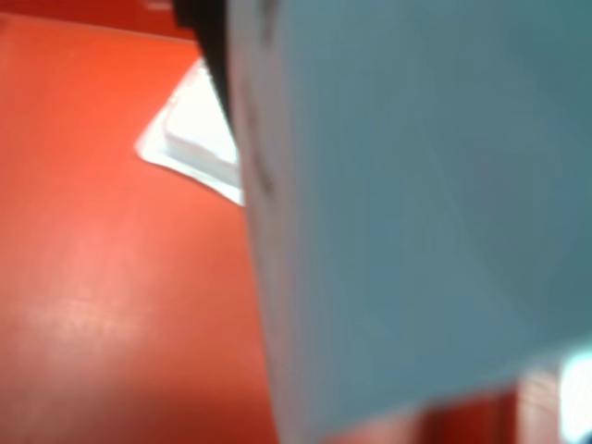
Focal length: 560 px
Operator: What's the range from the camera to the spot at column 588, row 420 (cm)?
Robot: Estimated at 25.2 centimeters.
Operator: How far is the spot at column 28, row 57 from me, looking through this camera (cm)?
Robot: Approximately 32.8 centimeters.
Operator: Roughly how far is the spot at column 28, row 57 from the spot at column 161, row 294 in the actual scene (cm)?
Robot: They're about 16.6 centimeters apart.
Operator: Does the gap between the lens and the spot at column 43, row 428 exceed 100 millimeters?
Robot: yes
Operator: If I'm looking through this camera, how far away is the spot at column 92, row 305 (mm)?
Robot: About 272 millimeters from the camera.
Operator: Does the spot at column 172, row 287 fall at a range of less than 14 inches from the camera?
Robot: yes
